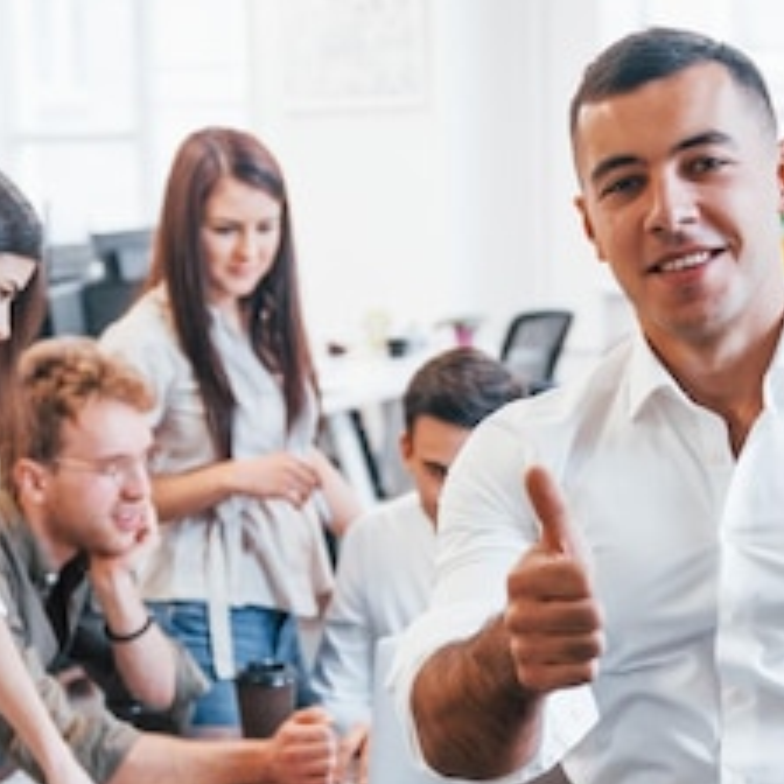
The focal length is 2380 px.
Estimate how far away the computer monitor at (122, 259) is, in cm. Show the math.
Opposite edges: (90, 240), (152, 240)
Real size: about 21.3 cm
Size in pixels = 152 - 90 = 62 px
Distance = focal length * real size / size in pixels = 2380 * 21.3 / 62 = 817.6 cm
